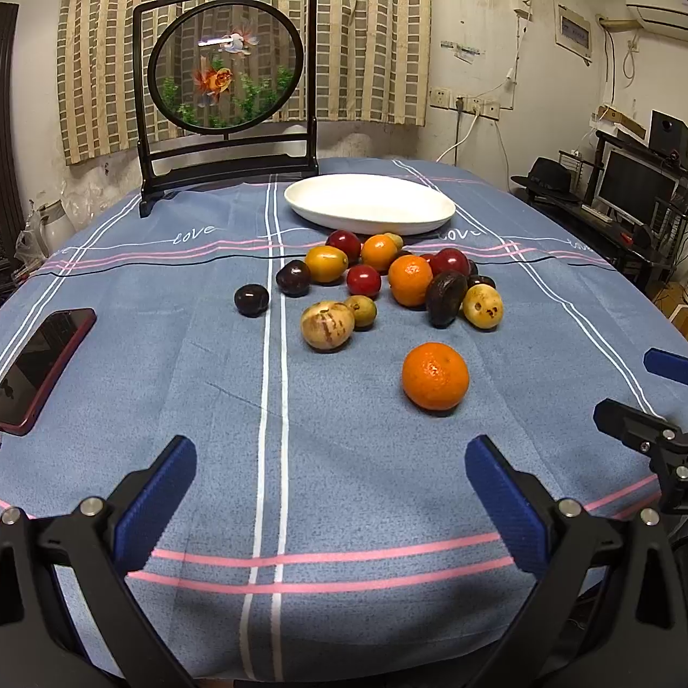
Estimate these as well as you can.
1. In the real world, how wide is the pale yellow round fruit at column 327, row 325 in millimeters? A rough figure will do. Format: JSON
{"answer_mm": 39}
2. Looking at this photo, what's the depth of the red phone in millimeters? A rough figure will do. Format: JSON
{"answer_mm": 247}
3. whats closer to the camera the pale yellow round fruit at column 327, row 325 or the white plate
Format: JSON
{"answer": "pale yellow round fruit"}
